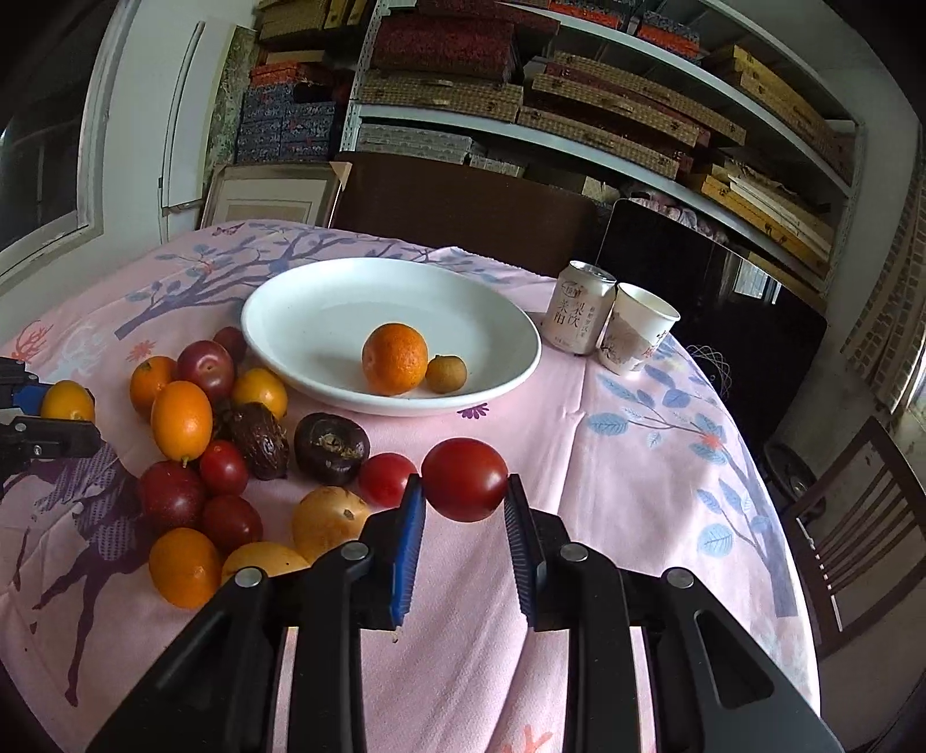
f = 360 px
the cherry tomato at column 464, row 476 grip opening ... 2.8 centimetres
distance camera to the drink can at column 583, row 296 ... 33.3 centimetres
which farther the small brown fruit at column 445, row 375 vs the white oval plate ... The white oval plate
